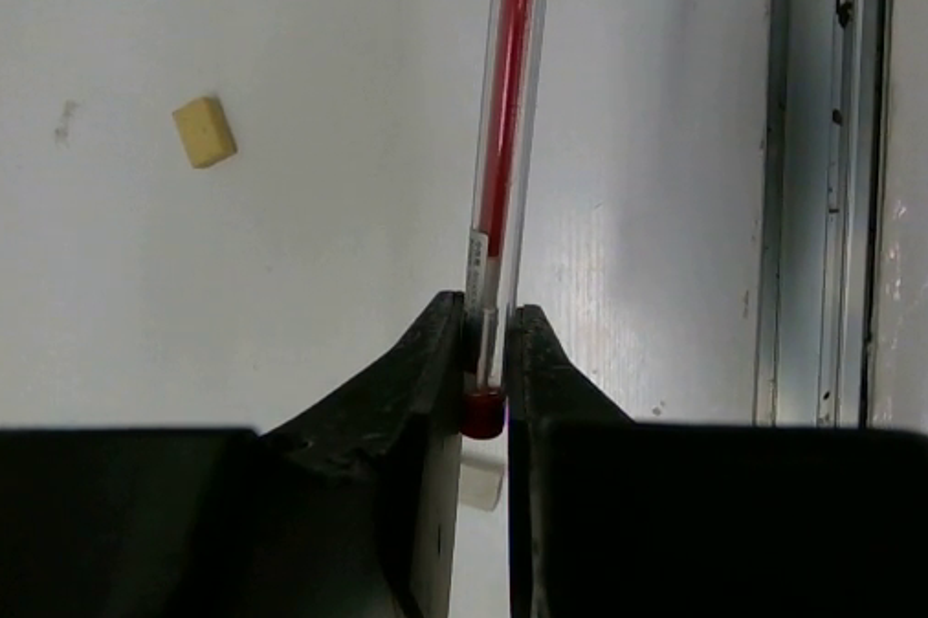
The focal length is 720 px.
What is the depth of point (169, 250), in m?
0.402
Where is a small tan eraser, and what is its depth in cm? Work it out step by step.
Pixel: (200, 120)
Endpoints: (192, 100), (216, 162)
Size in the image = sqrt((216 - 192)^2 + (162 - 100)^2) = 66 px
Actual size: about 3.5 cm
Distance = focal length * actual size / size in the image = 720 * 3.5 / 66 = 38.2 cm
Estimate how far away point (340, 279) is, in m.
0.381
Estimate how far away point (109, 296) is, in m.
0.411
